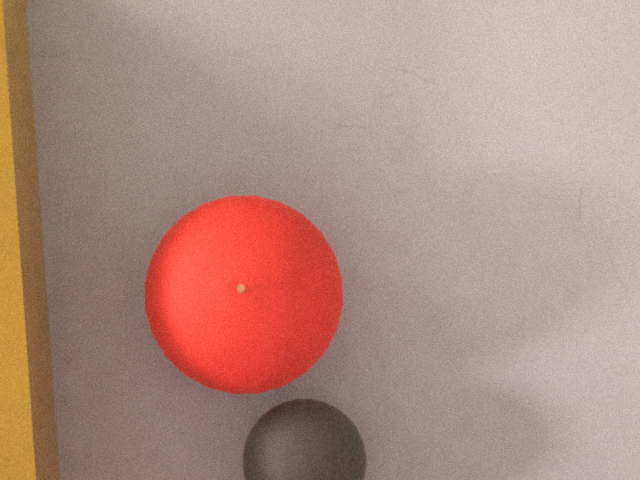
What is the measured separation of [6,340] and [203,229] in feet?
0.25

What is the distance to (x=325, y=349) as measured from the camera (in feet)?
2.68

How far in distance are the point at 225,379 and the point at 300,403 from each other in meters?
0.03

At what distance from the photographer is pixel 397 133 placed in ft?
2.82

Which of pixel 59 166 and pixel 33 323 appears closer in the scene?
pixel 33 323

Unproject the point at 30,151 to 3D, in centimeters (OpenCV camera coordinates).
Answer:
(-10.1, -3.1, 83.7)

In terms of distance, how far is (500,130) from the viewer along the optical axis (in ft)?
2.82

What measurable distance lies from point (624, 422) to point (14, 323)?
222 millimetres

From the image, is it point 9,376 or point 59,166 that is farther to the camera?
point 59,166

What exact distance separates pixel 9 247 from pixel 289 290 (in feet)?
0.30

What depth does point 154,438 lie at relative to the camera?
2.791 feet

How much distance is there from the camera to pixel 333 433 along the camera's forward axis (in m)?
0.81

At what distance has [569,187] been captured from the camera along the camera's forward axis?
85.9 centimetres

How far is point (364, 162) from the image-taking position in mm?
859

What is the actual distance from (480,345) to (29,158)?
0.17 m

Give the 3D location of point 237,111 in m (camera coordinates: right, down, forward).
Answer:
(-0.029, -0.046, 0.860)

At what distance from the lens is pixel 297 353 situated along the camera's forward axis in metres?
0.80

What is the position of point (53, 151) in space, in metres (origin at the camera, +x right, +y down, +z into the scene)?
(-0.095, -0.032, 0.858)

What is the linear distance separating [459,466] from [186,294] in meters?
0.12

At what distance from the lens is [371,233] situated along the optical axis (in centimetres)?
85.7
